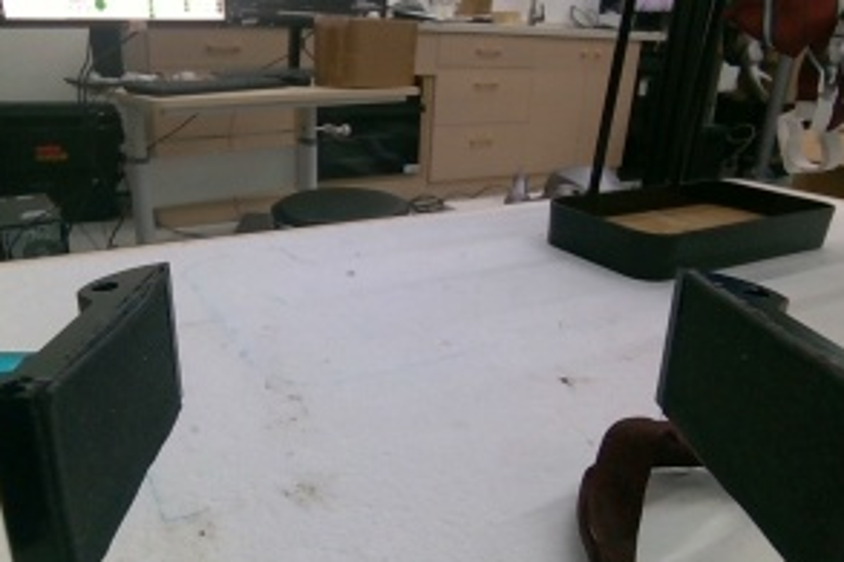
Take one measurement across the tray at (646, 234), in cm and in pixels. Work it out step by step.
Real size ≈ 19.9 cm
Opposite edges: (552, 244), (829, 214)
Size in pixels = √((829 − 552)² + (244 − 214)²) = 279 px
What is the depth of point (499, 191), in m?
3.253
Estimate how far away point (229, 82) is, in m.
1.591
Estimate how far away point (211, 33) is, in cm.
239.8
